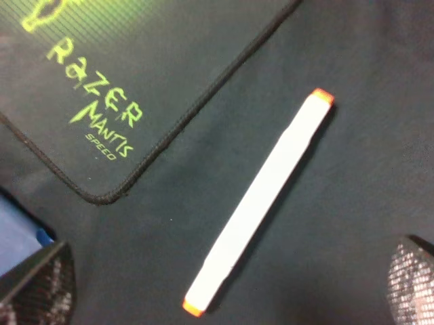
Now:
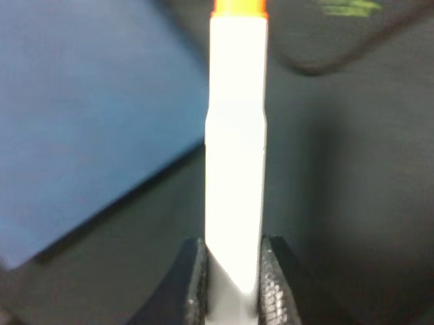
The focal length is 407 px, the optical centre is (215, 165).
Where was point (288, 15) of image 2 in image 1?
[77, 171]
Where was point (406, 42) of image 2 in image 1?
[158, 167]
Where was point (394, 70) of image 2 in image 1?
[157, 187]
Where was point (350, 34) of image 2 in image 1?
[120, 172]
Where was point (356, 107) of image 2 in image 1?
[143, 218]
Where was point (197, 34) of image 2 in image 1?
[24, 199]
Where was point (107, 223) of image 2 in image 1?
out of view
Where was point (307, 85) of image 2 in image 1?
[106, 212]
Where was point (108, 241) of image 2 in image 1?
out of view
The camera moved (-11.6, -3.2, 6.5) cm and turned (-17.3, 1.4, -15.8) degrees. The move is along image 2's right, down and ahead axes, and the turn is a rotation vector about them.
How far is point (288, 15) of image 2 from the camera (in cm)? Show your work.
Same point in image 1: (77, 171)
Lens distortion: small
With the camera's turn undone = (77, 171) rotated by (17.3, -1.4, 15.8) degrees = (79, 3)
Parallax in x = 79 - 288 = -209 px
Pixels from centre = 79 - 215 = -136 px
Depth = (focal length * move right - pixels from centre * move ahead) / parallax = (407 * (-11.6) - (-136) * 6.5) / (-209) = (-4721.2 - (-884)) / (-209) = -3837.2 / (-209) = 18.4 cm
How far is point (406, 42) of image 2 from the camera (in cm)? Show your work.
Same point in image 1: (158, 167)
Lens distortion: small
With the camera's turn undone = (158, 167) rotated by (17.3, -1.4, 15.8) degrees = (164, 23)
Parallax in x = 164 - 406 = -242 px
Pixels from centre = 164 - 215 = -51 px
Depth = (focal length * move right - pixels from centre * move ahead) / parallax = (407 * (-11.6) - (-51) * 6.5) / (-242) = (-4721.2 - (-331.5)) / (-242) = -4389.7 / (-242) = 18.1 cm
